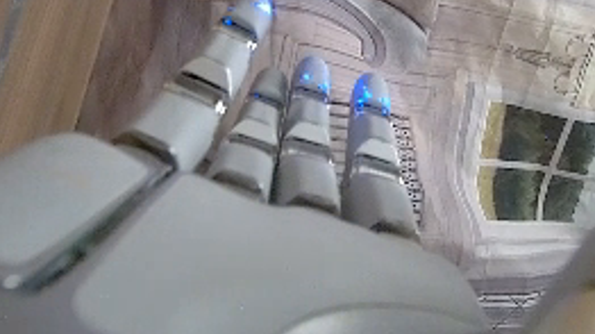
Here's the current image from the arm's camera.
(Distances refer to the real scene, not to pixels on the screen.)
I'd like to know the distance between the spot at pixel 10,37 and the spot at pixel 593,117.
27.5 inches

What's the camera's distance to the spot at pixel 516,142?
28.3 inches

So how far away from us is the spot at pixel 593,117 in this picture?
26.9 inches

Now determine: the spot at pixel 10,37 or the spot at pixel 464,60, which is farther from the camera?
the spot at pixel 464,60

